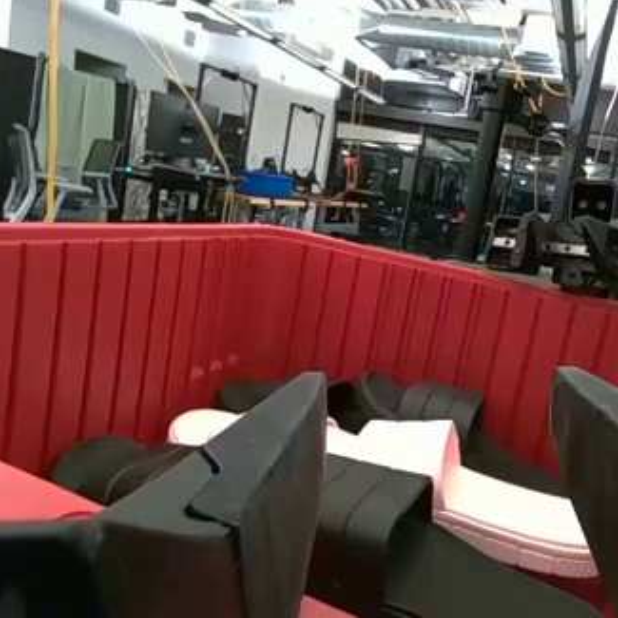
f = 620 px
### The bin at <31, 339>, left of the hand or right of it?
Left.

### For this image, determine the depth of the bin at <31, 339>. Measure in centimeters.
Somewhere near 40.5cm.

